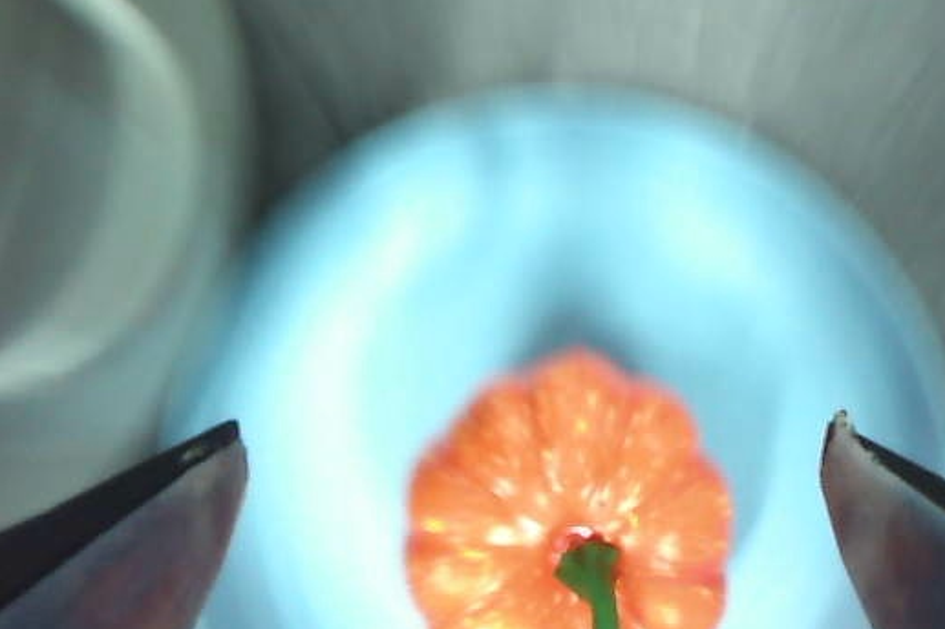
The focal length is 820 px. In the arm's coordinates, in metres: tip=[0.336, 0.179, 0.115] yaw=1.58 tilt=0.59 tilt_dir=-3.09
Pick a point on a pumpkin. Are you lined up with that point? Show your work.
Pumpkin: at (573, 516)
Going straight down, the gripper lands at: (540, 448)
Gap right in the picture ≈ 0.007 m
Gap up in the picture ≈ -0.014 m
Picture right, in the arm's axes = (cos(yaw), sin(yaw)) = (cos(1.58), sin(1.58)) = (-0.009, 1.000)
Picture up, in the arm's axes = (-sin(yaw), cos(yaw)) = (-1.000, -0.009)
Move = gap right × picture right + gap up × picture up = 0.007 × (-0.009, 1.000) + (-0.014) × (-1.000, -0.009) = (0.014, 0.007) m
Target = tip + move = (0.336, 0.179) + (0.014, 0.007) = (0.350, 0.186) m
Length of the move = √(0.014² + 0.007²) = 0.016 m
Lined up (within 0.02 m)? 0.016 < 0.02, so yes
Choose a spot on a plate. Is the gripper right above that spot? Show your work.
Plate: at (797, 324)
Going straight down, the gripper lands at: (540, 448)
Gap right in the picture ≈ 0.070 m
Gap up in the picture ≈ 0.035 m
Picture right, in the arm's axes = (cos(yaw), sin(yaw)) = (cos(1.58), sin(1.58)) = (-0.009, 1.000)
Picture up, in the arm's axes = (-sin(yaw), cos(yaw)) = (-1.000, -0.009)
Move = gap right × picture right + gap up × picture up = 0.070 × (-0.009, 1.000) + 0.035 × (-1.000, -0.009) = (-0.036, 0.070) m
Target = tip + move = (0.336, 0.179) + (-0.036, 0.070) = (0.300, 0.249) m
Length of the move = √((-0.036)² + 0.070²) = 0.079 m
Lined up (within 0.02 m)? 0.079 ≥ 0.02, so no
